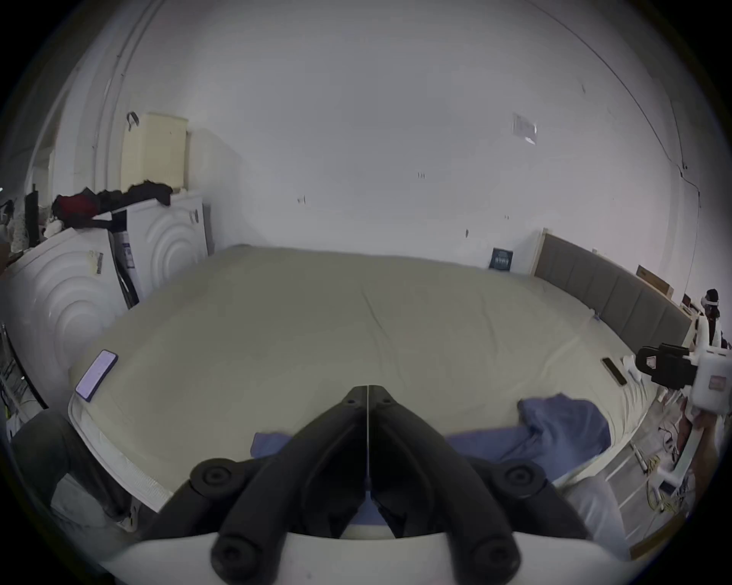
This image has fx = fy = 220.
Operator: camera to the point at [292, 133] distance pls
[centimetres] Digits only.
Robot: 93.4
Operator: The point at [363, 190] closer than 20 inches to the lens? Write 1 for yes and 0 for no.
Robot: 0
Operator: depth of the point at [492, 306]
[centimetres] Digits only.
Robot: 73.1
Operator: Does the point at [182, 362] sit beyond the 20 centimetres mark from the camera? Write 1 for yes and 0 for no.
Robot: 1
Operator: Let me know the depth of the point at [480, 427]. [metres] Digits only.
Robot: 0.309
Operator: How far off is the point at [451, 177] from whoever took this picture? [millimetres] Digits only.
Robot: 1048
